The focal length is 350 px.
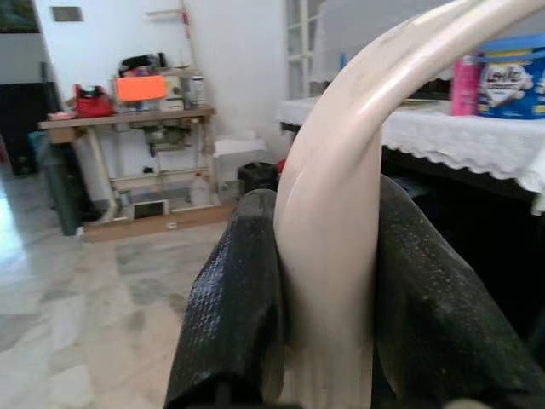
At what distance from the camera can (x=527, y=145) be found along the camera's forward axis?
2.257ft

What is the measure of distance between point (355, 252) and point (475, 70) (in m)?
0.973

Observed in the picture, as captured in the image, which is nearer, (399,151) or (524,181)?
(524,181)

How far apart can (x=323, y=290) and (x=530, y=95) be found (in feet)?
2.987

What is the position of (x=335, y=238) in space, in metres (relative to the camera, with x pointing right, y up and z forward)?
(0.011, -0.007, 0.061)

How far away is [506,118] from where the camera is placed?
31.23 inches

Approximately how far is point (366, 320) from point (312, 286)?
0.015 m

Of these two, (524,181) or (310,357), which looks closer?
(310,357)

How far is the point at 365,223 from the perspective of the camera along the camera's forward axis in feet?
0.205

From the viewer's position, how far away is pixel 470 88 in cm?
85.0

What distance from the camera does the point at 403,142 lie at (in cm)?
99.2

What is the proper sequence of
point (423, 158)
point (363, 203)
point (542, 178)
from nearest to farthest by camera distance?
point (363, 203) < point (542, 178) < point (423, 158)

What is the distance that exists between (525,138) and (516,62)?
19.4cm

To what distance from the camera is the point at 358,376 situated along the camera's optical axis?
0.242 feet

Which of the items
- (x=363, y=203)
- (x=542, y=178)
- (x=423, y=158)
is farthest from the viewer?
(x=423, y=158)

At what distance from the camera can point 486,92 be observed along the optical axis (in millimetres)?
824

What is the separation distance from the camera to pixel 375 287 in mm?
69

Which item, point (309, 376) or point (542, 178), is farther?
point (542, 178)

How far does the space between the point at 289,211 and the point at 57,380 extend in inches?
49.86

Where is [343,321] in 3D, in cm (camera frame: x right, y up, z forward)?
(1.4, -2.5, 6.9)

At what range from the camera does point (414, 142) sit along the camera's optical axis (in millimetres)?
956

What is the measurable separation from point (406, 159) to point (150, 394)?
989mm

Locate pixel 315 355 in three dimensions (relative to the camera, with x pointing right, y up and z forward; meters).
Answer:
(0.009, -0.033, 0.072)
